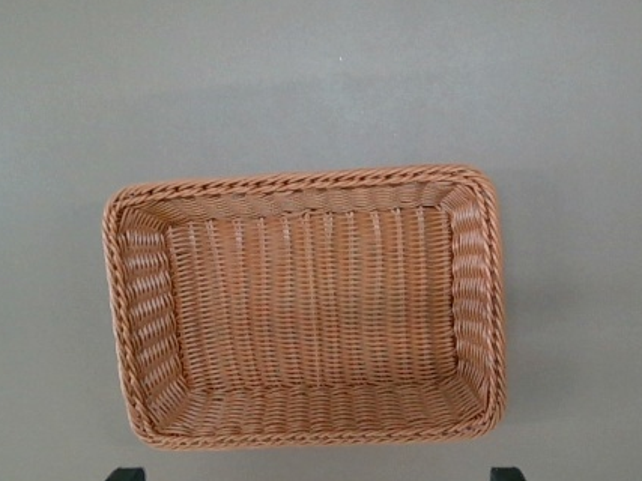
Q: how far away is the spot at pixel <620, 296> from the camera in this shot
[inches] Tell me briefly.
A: In this image, the depth of the spot at pixel <620, 296> is roughly 21.3in.
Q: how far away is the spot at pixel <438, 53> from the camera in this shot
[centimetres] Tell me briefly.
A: The spot at pixel <438, 53> appears at a camera distance of 53.6cm.
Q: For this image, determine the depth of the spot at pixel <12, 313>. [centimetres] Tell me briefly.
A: The spot at pixel <12, 313> lies at roughly 60.6cm from the camera.
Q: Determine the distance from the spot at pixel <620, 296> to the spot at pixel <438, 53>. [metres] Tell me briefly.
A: distance from the spot at pixel <620, 296> to the spot at pixel <438, 53> is roughly 0.289m
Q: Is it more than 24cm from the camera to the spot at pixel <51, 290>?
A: Yes
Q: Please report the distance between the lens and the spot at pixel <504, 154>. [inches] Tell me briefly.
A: The camera is separated from the spot at pixel <504, 154> by 21.2in.
